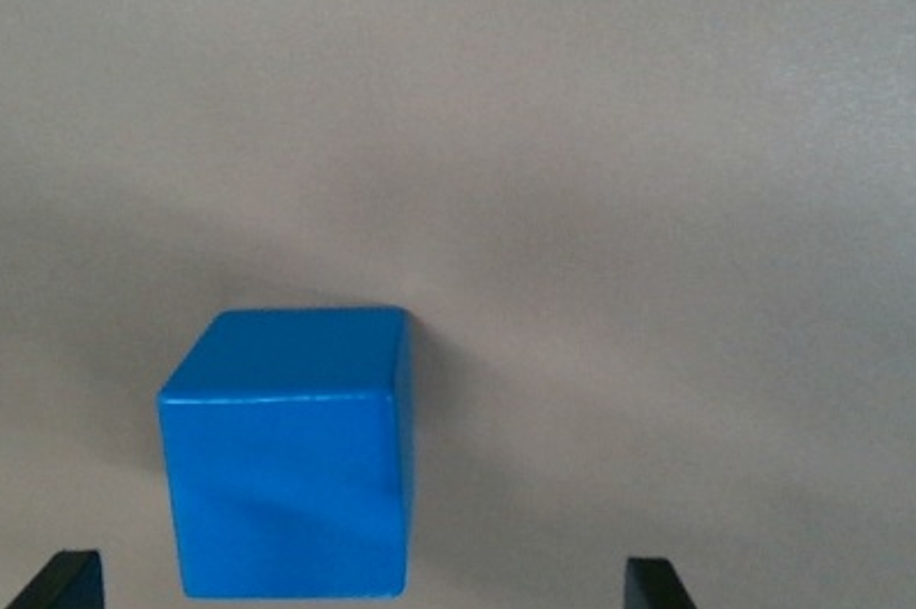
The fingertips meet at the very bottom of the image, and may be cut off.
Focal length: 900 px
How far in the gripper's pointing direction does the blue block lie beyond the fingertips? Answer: 0.020 meters
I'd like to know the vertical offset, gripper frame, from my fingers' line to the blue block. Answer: up: 0.026 meters
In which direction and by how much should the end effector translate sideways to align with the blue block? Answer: left: 0.019 meters
